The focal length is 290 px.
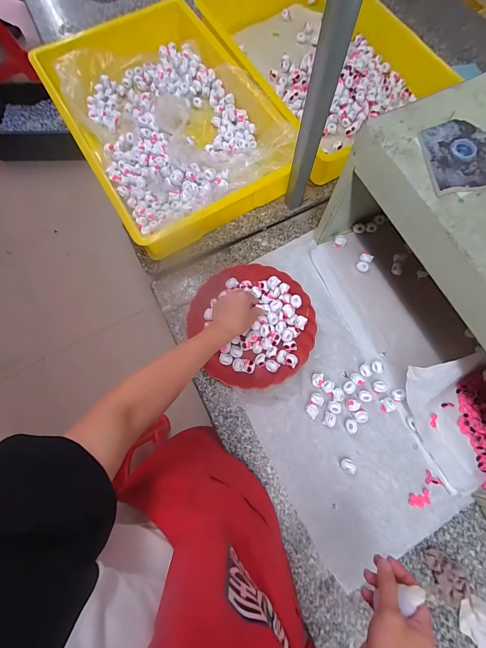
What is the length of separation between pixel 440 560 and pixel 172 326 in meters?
0.621

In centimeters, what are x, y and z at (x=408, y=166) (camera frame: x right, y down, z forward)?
(21.0, -19.9, 36.1)

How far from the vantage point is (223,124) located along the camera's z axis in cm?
70.5

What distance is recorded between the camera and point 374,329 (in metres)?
0.588

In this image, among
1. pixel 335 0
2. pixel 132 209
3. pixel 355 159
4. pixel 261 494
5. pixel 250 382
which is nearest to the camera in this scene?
pixel 335 0

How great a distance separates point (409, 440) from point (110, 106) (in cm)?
102.8

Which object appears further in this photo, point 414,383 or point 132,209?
point 132,209

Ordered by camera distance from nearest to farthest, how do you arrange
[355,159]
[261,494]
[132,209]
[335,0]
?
[335,0], [355,159], [261,494], [132,209]

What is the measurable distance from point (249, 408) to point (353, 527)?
0.267 metres

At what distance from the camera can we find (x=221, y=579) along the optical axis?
218 mm

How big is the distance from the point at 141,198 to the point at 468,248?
0.610m

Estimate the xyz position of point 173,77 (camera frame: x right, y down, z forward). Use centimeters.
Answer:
(-17.9, -63.6, 72.7)

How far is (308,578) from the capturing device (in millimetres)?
491

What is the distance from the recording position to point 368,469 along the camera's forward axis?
53.5 cm

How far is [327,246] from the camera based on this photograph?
630 mm

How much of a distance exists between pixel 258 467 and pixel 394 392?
29.6cm

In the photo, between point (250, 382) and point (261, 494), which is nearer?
point (261, 494)

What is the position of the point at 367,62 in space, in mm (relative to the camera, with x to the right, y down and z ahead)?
(333, -702, 759)

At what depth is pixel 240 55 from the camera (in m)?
0.677

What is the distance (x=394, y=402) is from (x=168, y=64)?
0.969m

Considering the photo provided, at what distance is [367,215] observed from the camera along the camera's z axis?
62.2 cm

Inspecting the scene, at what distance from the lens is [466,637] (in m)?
0.470

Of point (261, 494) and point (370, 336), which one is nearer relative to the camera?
point (261, 494)
